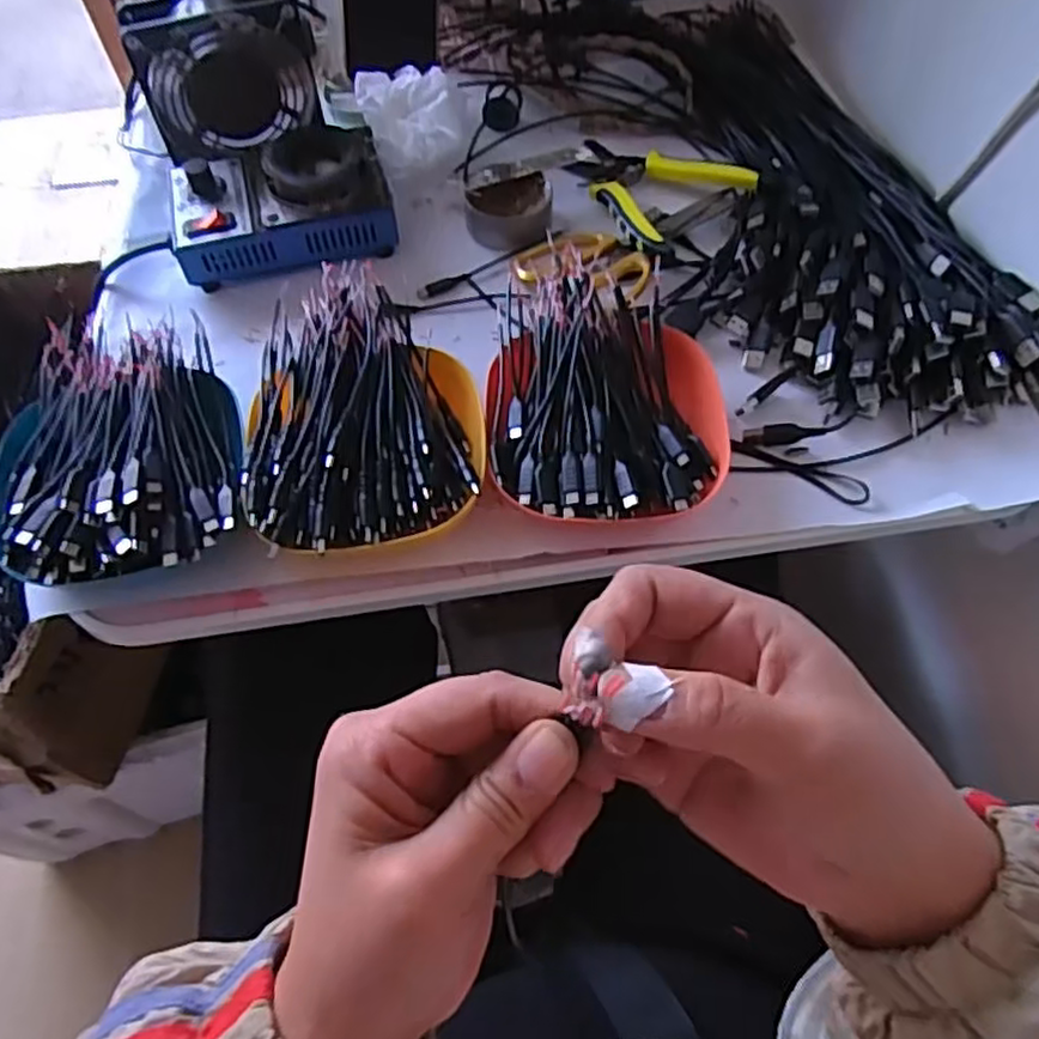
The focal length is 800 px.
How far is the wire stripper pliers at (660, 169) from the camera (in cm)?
59.1
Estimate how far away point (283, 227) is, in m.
0.54
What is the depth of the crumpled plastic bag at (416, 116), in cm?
62.0
